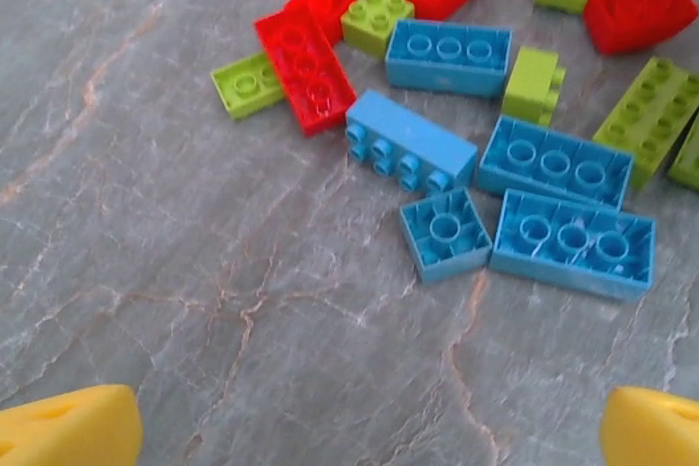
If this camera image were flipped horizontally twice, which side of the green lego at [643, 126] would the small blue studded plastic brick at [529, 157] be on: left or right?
left
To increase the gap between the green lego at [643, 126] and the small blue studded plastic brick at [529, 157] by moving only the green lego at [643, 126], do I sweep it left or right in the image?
right
